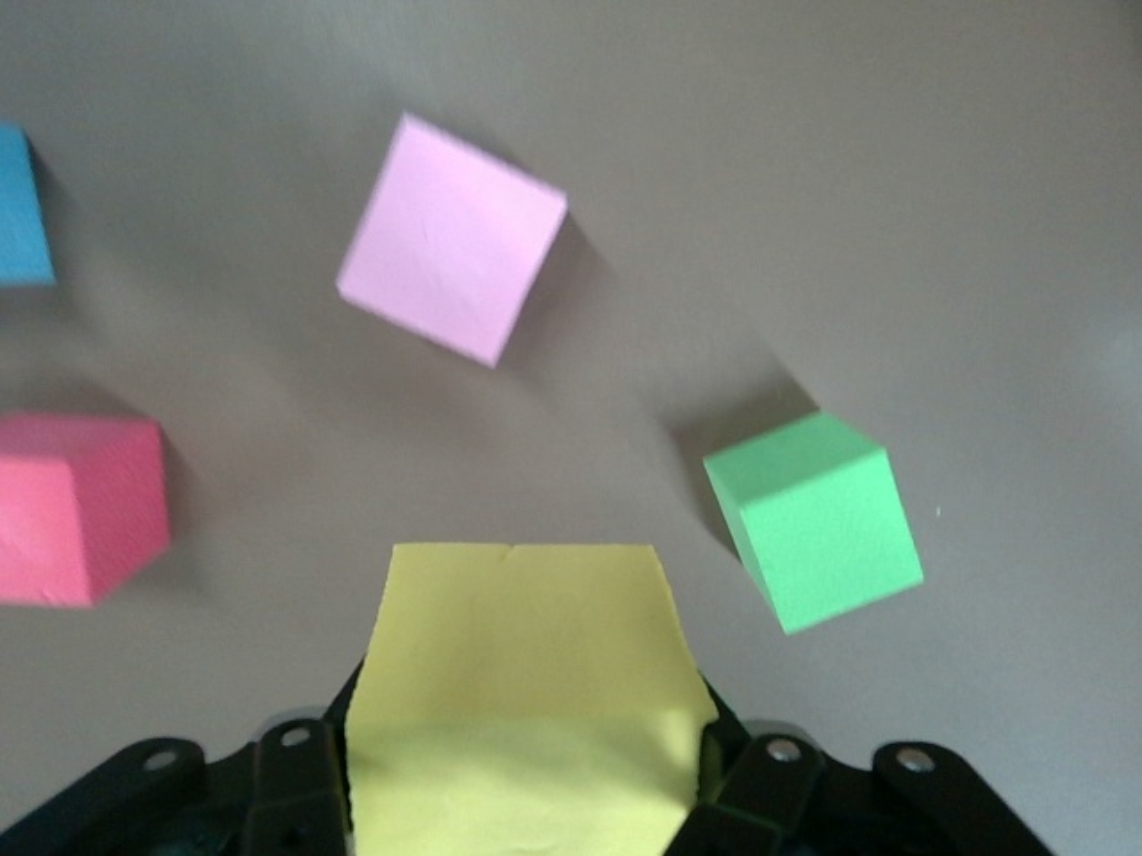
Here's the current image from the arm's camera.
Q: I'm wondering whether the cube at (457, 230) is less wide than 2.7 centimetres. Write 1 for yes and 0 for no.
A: 0
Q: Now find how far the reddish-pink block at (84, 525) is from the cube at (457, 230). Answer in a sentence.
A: Measured point to point, the cube at (457, 230) and the reddish-pink block at (84, 525) are 18.5 centimetres apart.
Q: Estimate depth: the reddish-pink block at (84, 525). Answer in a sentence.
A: The camera sees the reddish-pink block at (84, 525) at a depth of 26.5 centimetres.
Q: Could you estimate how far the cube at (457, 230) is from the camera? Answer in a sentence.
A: The camera sees the cube at (457, 230) at a depth of 23.5 centimetres.
